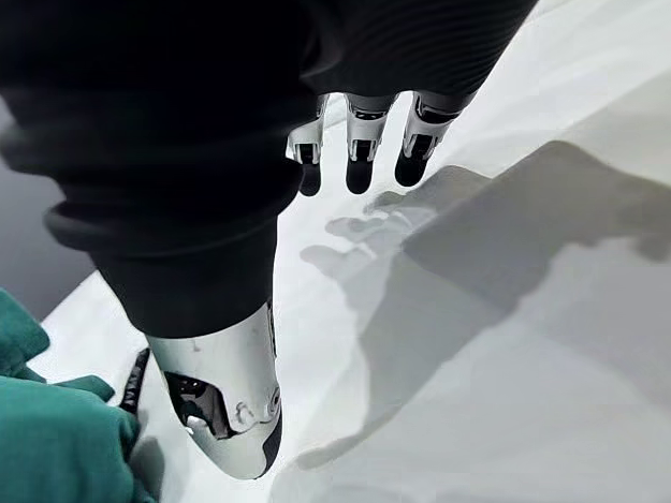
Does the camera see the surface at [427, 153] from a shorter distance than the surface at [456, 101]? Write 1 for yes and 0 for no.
0
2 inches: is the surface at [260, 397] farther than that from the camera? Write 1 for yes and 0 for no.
1
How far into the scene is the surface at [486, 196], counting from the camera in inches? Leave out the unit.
5.8
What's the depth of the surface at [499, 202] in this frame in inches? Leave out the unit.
5.5
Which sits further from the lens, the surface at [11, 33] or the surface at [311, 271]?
surface at [311, 271]
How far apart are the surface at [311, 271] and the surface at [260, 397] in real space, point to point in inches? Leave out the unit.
4.6
